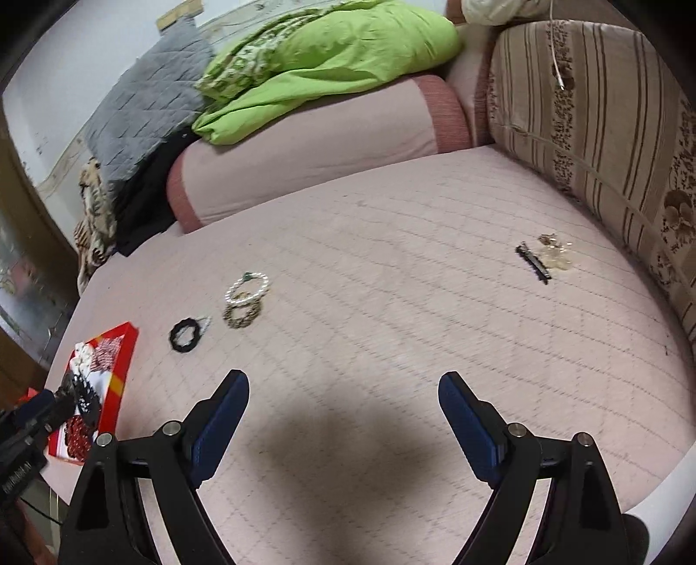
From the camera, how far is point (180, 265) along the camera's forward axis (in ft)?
1.613

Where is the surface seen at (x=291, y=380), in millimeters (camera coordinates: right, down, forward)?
(-52, 80, 256)

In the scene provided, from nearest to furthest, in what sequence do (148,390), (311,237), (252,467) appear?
(252,467) → (148,390) → (311,237)

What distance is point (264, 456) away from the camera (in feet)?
0.675

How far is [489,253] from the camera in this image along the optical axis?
28.9 centimetres

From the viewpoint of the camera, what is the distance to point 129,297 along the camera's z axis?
48.4 cm

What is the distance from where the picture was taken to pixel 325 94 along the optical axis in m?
0.461

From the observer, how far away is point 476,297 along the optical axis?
0.840 feet

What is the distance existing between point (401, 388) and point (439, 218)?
253 mm

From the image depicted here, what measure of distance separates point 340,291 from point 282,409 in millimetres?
151

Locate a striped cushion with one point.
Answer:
(600,130)

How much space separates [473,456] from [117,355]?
47.5 cm

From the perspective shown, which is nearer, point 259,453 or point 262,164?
point 259,453

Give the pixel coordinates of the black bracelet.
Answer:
(187, 333)

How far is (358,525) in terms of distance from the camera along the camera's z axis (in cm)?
14.9

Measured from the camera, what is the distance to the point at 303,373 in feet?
0.845

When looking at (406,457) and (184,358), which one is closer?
(406,457)

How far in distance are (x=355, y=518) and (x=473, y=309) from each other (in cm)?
22.1

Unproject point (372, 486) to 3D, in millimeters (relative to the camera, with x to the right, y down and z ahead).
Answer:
(22, 143, 169)
